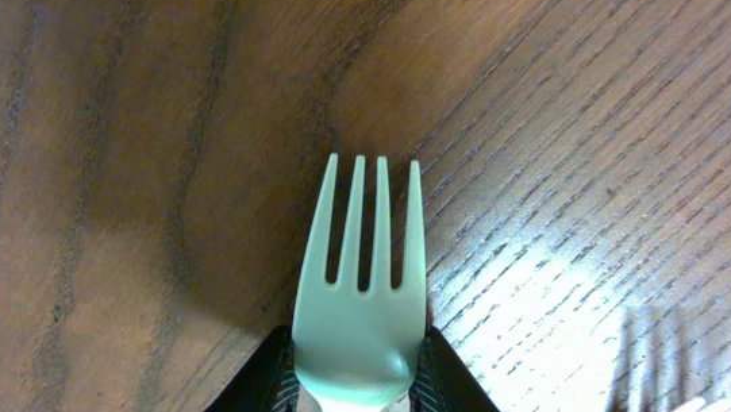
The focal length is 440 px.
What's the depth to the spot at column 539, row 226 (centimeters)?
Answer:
8.8
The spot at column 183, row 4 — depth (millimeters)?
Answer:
77
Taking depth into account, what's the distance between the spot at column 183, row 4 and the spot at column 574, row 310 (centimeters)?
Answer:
9.8
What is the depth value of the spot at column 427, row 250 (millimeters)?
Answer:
91
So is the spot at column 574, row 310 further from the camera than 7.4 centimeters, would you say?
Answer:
Yes
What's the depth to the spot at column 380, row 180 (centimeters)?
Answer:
8.4
